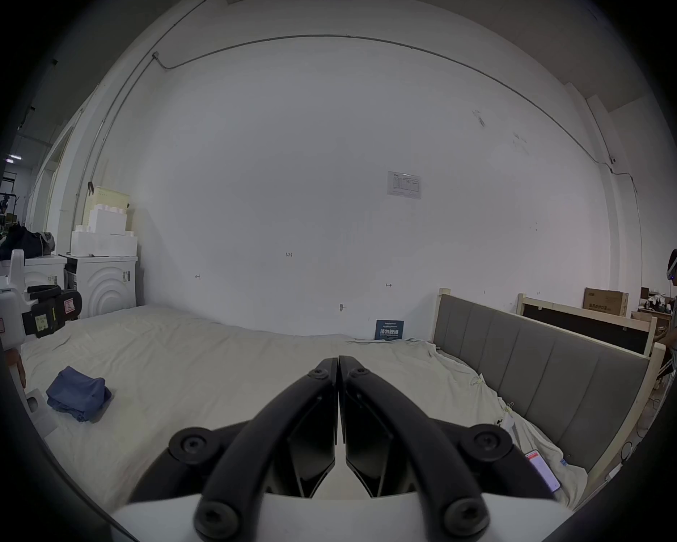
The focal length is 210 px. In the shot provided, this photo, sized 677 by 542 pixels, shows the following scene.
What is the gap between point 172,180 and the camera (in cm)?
114.2

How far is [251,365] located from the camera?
2.319ft

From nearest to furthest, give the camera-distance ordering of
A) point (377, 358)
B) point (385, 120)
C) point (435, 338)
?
point (377, 358) < point (435, 338) < point (385, 120)

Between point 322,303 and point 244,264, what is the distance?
0.542 metres

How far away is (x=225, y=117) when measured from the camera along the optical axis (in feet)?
3.676

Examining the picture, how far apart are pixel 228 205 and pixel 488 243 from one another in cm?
180.5

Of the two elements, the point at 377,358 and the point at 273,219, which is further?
the point at 273,219

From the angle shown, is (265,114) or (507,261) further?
(507,261)

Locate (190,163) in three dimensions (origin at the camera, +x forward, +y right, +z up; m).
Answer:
(1.138, -1.102, 0.791)

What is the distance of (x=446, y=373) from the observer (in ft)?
2.264

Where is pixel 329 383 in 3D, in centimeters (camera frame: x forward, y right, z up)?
(7.9, -0.4, -4.7)

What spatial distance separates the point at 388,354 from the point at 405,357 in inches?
3.44

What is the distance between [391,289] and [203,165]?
155.1cm

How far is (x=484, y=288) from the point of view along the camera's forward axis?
1.227 metres

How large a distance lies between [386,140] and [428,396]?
1422 millimetres

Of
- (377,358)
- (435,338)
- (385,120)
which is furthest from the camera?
(385,120)

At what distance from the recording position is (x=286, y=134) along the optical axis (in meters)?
1.149

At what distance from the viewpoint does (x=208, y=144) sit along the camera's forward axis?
1.133m

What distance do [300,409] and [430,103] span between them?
190.2 cm

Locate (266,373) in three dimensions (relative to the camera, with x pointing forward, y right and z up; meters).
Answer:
(0.677, -0.268, -0.379)

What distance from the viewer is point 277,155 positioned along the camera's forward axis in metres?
1.157

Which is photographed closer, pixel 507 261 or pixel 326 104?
pixel 326 104

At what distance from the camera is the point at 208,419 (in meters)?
0.374
